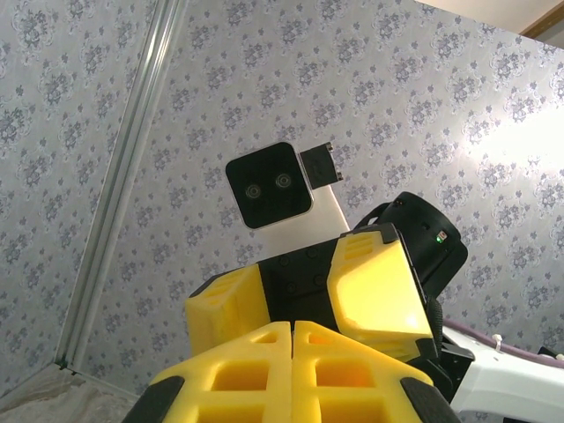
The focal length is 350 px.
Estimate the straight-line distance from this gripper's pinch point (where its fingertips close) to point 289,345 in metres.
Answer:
0.018

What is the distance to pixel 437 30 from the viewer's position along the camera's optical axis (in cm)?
64.6

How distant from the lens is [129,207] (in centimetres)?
74.6

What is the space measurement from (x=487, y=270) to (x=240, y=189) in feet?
2.181

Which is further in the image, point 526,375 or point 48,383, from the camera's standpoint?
point 48,383

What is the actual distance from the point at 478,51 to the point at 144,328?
2.924 feet

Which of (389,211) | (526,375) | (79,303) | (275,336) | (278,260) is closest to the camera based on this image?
(275,336)

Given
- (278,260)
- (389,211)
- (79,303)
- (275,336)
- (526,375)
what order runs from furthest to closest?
(79,303)
(526,375)
(389,211)
(278,260)
(275,336)

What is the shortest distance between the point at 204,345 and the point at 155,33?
72.0 cm

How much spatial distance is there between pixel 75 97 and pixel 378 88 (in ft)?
1.755

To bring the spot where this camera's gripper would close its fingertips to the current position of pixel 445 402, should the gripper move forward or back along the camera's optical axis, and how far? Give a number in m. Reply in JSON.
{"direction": "back", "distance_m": 0.036}

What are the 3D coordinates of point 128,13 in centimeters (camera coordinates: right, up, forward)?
(-27.7, 34.8, 60.0)

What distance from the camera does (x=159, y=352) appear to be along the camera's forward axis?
2.547 ft

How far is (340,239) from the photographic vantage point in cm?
16.2

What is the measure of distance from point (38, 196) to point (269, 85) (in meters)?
0.452

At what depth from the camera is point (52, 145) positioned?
0.543 m

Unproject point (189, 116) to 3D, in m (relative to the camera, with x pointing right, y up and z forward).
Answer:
(-0.199, 0.197, 0.712)

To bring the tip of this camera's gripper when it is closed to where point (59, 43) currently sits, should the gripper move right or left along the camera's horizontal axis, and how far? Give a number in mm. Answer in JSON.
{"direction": "left", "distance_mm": 325}

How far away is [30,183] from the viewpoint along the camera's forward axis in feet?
1.730

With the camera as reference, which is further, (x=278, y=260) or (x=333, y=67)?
(x=333, y=67)

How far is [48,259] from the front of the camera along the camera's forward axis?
0.628m

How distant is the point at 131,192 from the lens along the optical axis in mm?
742

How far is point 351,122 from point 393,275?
60.7cm

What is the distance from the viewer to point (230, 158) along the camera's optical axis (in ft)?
2.340

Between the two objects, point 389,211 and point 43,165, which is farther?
point 43,165

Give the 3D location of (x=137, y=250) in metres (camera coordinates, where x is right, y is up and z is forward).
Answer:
(-0.325, -0.085, 0.755)

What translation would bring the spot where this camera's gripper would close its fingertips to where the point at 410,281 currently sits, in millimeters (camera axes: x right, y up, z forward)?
(41, 11, 24)
